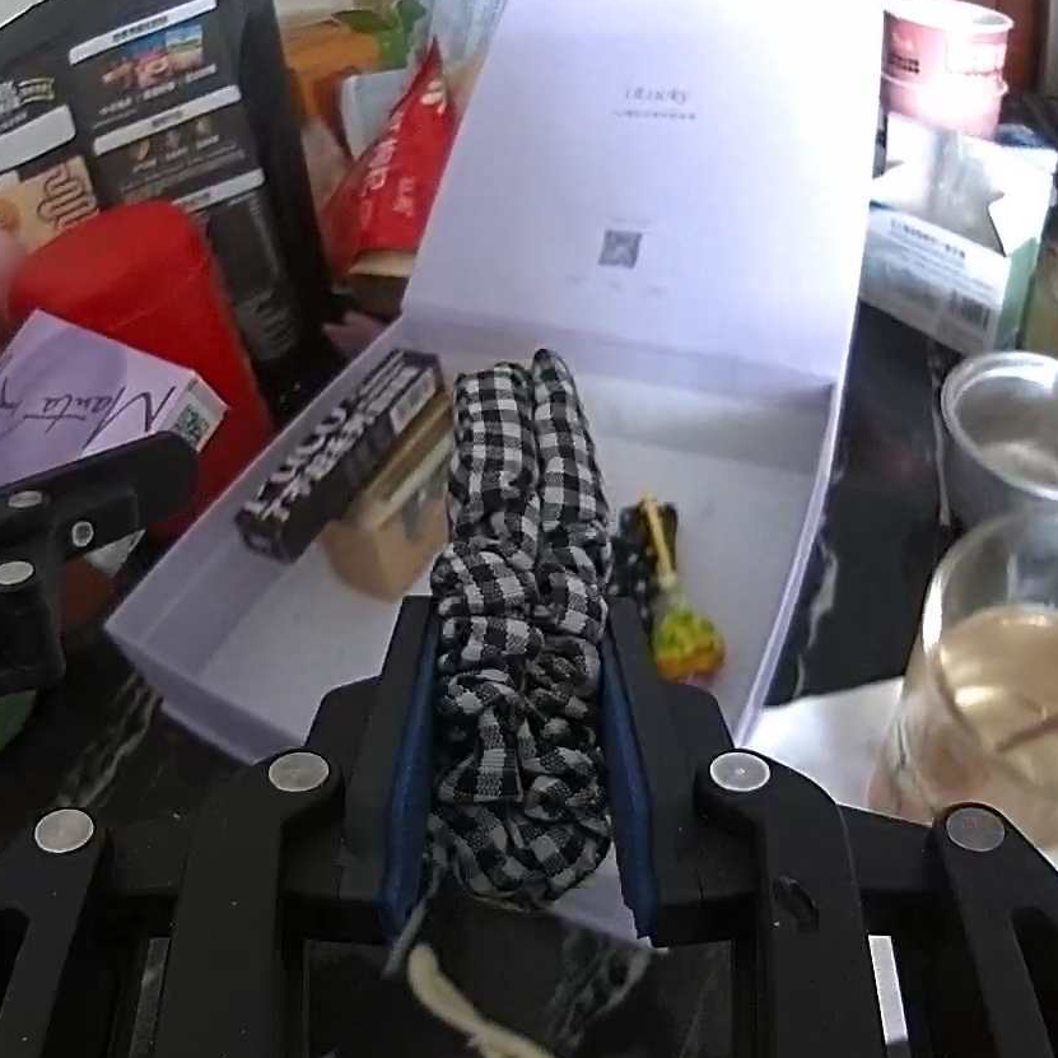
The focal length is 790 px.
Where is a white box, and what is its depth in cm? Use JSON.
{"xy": [672, 105], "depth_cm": 37.0}
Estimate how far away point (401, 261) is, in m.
0.418
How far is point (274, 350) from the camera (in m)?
0.449
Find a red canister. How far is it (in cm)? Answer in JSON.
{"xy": [135, 276], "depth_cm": 30.4}
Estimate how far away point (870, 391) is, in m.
0.393
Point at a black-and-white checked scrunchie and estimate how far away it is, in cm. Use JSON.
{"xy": [523, 823], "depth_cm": 9.4}
